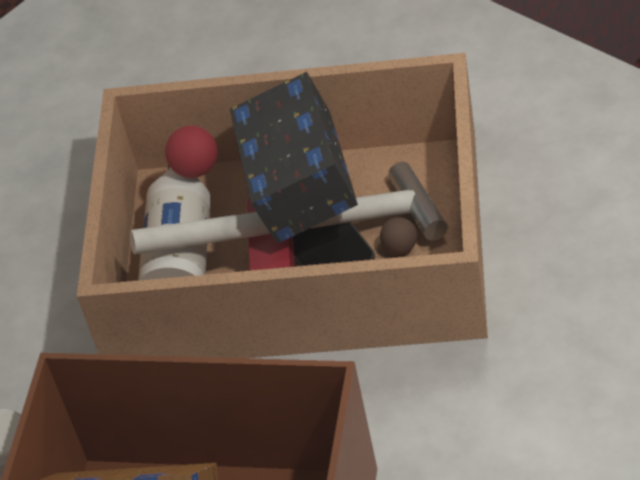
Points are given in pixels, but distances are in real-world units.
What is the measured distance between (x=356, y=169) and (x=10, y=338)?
1.391 ft

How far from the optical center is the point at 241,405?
1750 mm

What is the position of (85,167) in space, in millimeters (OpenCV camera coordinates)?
(-271, -84, 2149)

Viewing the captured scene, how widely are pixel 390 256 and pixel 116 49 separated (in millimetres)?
505

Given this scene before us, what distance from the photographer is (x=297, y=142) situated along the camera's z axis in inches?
75.61

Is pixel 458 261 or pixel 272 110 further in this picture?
pixel 272 110

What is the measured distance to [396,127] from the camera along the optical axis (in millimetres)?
2074

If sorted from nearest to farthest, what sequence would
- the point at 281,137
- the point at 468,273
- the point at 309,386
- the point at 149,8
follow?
the point at 309,386 → the point at 468,273 → the point at 281,137 → the point at 149,8

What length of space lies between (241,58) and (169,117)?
201 mm

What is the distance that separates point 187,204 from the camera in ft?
6.529

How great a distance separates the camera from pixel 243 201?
2071mm

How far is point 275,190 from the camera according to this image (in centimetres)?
188.0

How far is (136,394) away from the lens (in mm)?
1762

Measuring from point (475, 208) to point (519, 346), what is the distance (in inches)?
5.79

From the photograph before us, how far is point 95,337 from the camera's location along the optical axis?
1.901m

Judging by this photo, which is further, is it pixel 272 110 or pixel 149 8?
pixel 149 8

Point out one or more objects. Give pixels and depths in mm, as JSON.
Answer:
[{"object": "box", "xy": [292, 158], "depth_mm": 1905}]

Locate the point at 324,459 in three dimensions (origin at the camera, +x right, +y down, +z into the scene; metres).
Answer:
(0.004, 0.212, 1.797)
